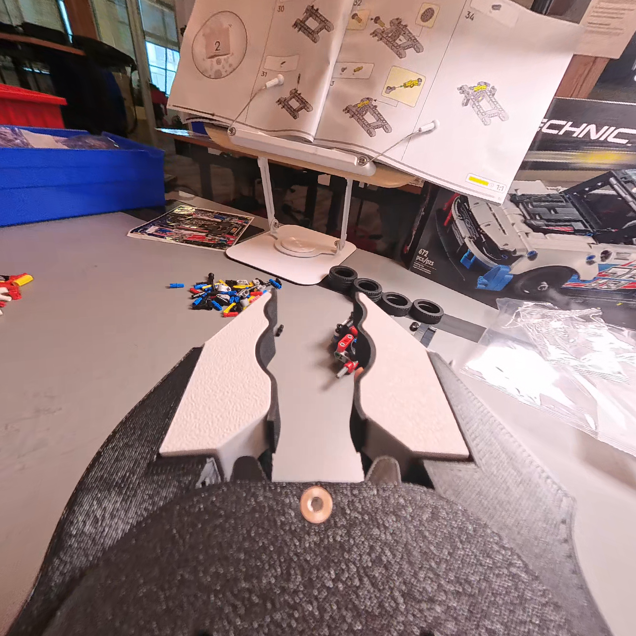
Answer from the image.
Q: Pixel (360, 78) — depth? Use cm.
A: 31.9cm
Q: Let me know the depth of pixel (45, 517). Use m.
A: 0.144m
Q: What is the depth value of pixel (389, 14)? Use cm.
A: 30.6cm
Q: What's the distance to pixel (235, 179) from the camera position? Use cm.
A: 196.9cm
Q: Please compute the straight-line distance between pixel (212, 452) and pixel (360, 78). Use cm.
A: 41.5cm
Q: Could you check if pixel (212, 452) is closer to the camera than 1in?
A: No
